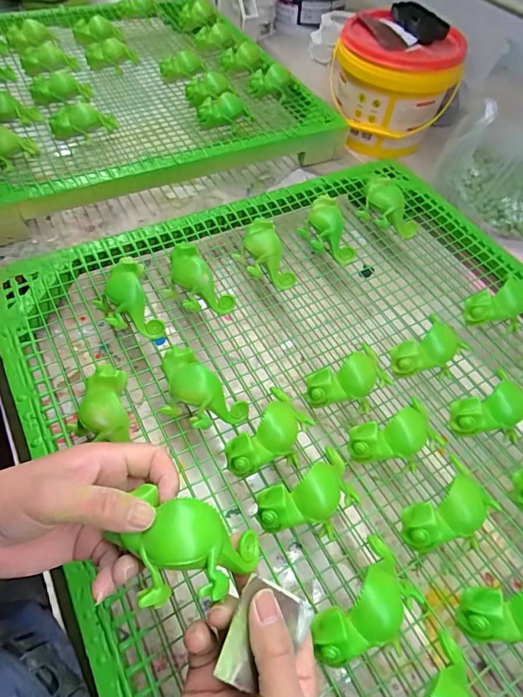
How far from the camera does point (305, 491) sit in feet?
1.14

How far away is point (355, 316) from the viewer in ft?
1.68

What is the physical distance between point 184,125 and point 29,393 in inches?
20.36

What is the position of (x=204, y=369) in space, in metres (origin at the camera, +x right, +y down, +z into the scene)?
(-0.053, 0.020, 0.400)

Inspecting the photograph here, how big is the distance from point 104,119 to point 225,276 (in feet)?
1.09

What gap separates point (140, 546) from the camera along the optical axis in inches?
9.63

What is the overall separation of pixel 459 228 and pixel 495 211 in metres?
0.10

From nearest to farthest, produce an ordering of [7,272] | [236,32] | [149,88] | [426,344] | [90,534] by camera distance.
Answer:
[90,534] → [426,344] → [7,272] → [149,88] → [236,32]

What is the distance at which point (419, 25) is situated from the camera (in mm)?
693

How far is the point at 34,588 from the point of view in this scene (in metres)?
0.36

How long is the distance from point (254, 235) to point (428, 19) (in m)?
0.52

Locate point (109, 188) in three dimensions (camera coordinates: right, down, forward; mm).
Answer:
(-209, -219, 588)

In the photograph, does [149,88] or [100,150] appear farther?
[149,88]

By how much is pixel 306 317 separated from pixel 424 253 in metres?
0.20

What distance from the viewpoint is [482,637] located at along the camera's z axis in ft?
1.02

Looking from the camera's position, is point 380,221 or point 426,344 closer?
point 426,344

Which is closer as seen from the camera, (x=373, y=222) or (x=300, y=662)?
(x=300, y=662)

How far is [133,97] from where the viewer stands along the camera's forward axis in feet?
2.50

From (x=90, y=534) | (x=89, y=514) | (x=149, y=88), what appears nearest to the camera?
(x=89, y=514)

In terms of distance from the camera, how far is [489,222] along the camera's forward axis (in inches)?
25.62

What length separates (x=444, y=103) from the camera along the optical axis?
2.391 feet

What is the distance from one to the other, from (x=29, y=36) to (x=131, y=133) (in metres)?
0.32

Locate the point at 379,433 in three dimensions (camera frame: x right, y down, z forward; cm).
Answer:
(10.6, 7.6, 38.5)
